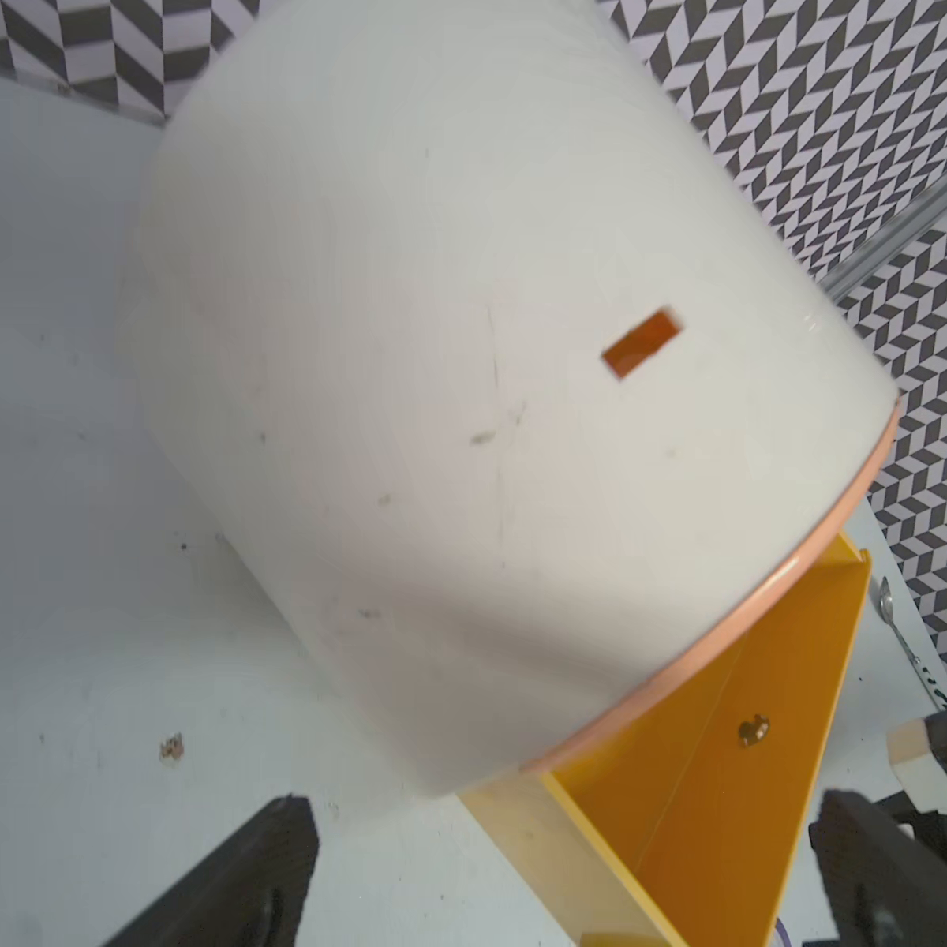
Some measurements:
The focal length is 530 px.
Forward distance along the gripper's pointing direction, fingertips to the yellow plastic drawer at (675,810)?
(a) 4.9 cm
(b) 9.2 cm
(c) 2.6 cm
(b)
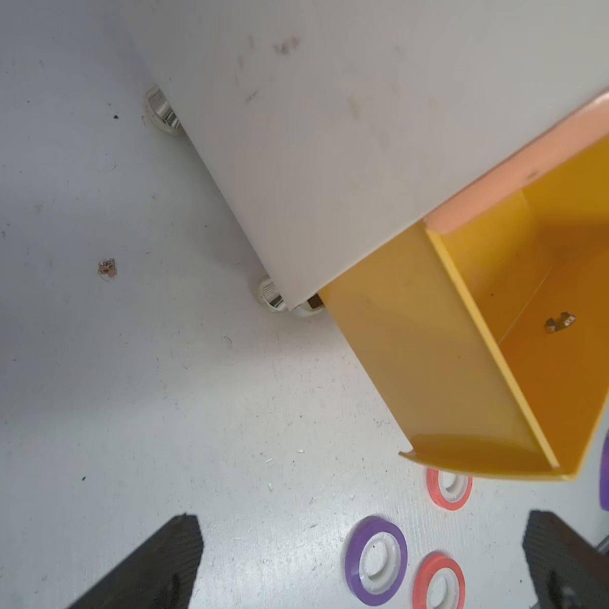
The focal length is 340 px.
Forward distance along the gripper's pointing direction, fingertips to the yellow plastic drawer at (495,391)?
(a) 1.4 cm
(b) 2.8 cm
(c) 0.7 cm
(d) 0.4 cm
(b)
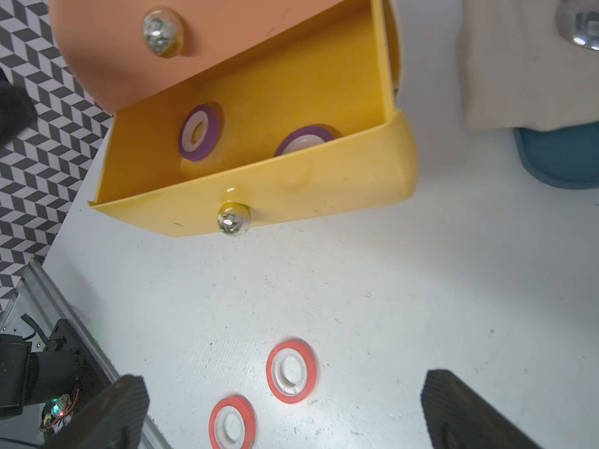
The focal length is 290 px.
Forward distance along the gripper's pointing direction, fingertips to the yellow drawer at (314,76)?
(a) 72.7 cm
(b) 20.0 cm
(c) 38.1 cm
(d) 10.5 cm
(b)
